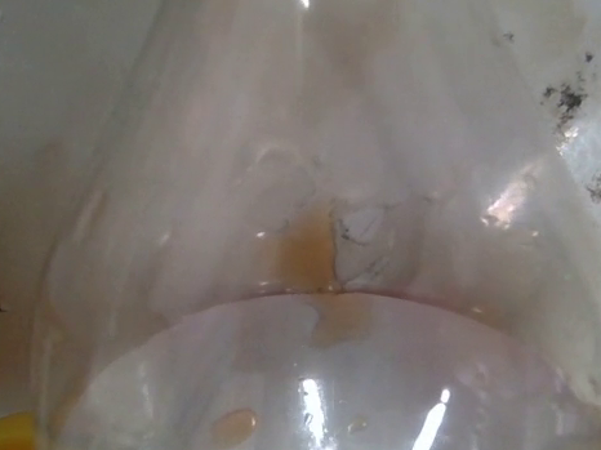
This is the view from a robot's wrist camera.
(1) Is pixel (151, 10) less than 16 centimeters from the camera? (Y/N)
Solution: Y
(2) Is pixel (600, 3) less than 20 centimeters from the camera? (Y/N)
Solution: Y
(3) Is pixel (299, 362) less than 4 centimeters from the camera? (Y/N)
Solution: N
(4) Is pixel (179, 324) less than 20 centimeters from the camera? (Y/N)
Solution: Y
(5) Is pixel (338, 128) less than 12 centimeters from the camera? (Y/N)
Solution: Y
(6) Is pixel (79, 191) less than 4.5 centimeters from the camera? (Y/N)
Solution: N
